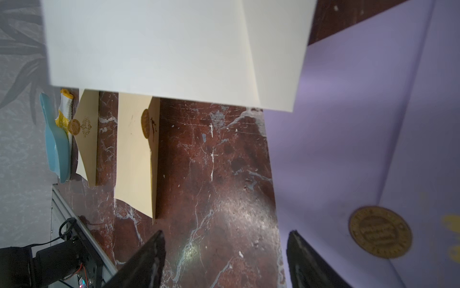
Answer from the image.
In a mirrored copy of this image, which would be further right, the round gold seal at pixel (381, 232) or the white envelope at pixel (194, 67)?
the white envelope
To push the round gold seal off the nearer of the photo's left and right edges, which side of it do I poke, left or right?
left
